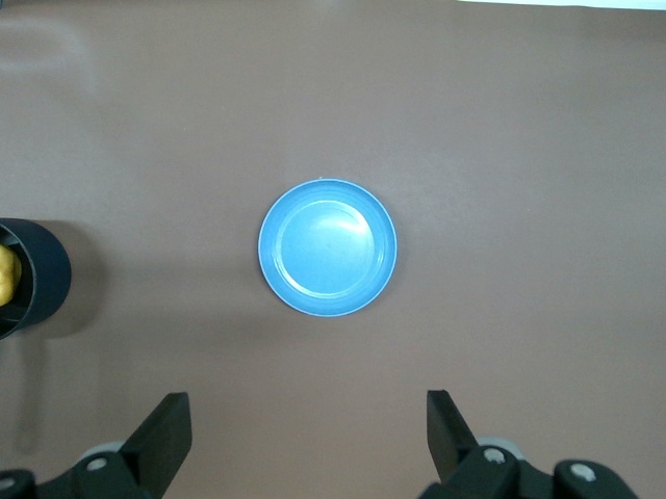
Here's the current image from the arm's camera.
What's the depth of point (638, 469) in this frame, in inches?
24.5
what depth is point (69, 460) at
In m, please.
0.607
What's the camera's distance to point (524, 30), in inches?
23.0
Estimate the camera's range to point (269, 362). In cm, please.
60.5
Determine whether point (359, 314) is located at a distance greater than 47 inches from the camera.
No
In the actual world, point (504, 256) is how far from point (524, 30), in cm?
33.2
